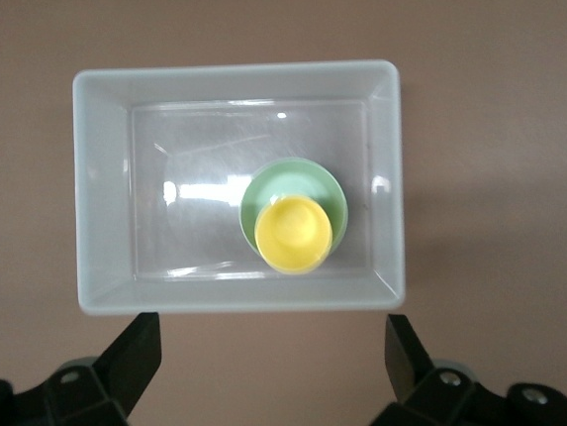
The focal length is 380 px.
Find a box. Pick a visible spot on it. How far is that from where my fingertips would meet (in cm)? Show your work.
Where the fingertips would meet: at (272, 337), depth: about 16.4 cm
Box: at (239, 73), depth: about 38.8 cm
Ahead = object depth - fingertip depth = 38.8 - 16.4 = 22.4 cm
Right of the fingertips: about -4.7 cm
Down from the fingertips: about -18.2 cm
Straight-line distance = sqrt(ahead^2 + right^2 + down^2) = sqrt(22.4^2 + (-4.7)^2 + (-18.2)^2) = 29.2 cm
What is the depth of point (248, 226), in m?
0.435
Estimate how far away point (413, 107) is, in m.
0.474
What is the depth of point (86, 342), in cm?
47.7
